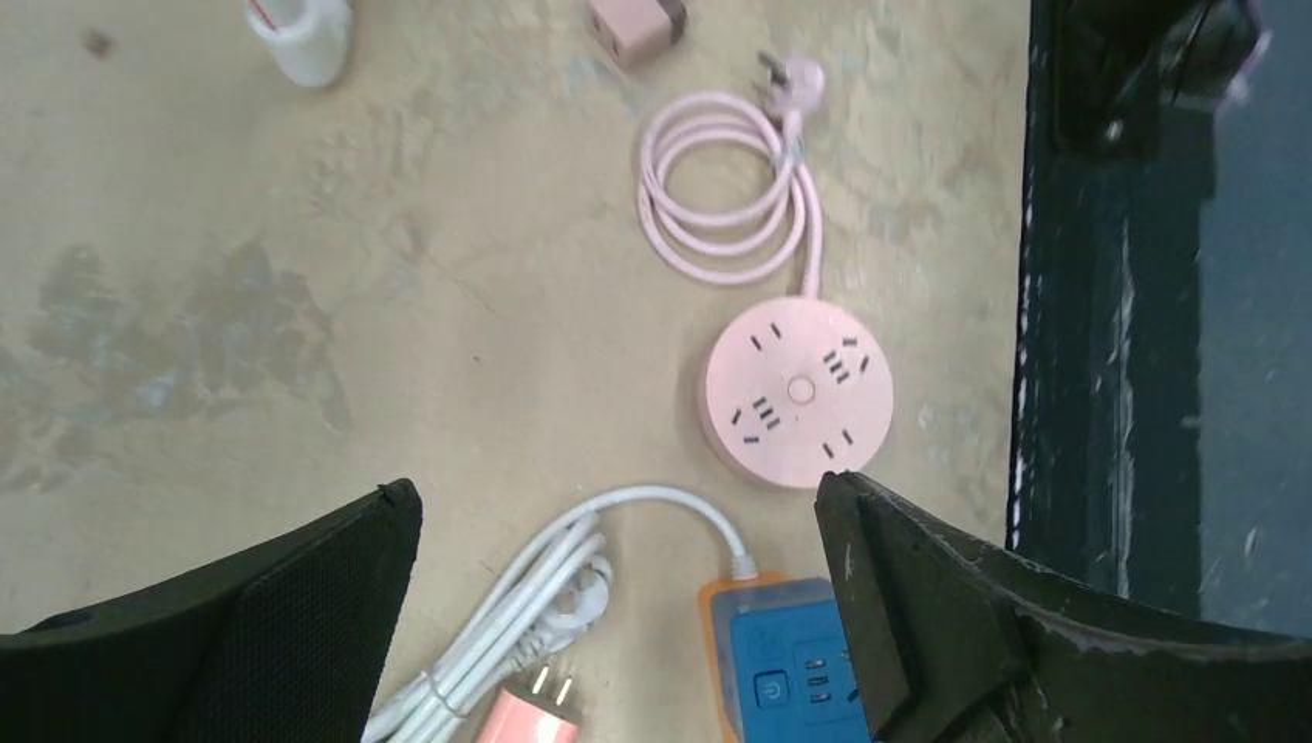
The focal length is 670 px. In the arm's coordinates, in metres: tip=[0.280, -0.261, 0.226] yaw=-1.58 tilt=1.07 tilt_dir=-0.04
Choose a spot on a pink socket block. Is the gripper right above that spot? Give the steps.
Pink socket block: pixel (625, 34)
Spot straight below the gripper: (623, 512)
Error right in the picture ≈ -0.004 m
Error up in the picture ≈ 0.264 m
Picture right, in the arm's axes = (cos(yaw), sin(yaw)) = (cos(-1.58), sin(-1.58)) = (-0.009, -1.000)
Picture up, in the arm's axes = (-sin(yaw), cos(yaw)) = (1.000, -0.009)
Move = error right × picture right + error up × picture up = -0.004 × (-0.009, -1.000) + 0.264 × (1.000, -0.009) = (0.264, 0.002) m
Goal = tip + move = (0.280, -0.261) + (0.264, 0.002) = (0.544, -0.259) m
Length of the move = √(0.264² + 0.002²) = 0.264 m
Lined up (within 0.02 m)? 0.264 ≥ 0.02, so no
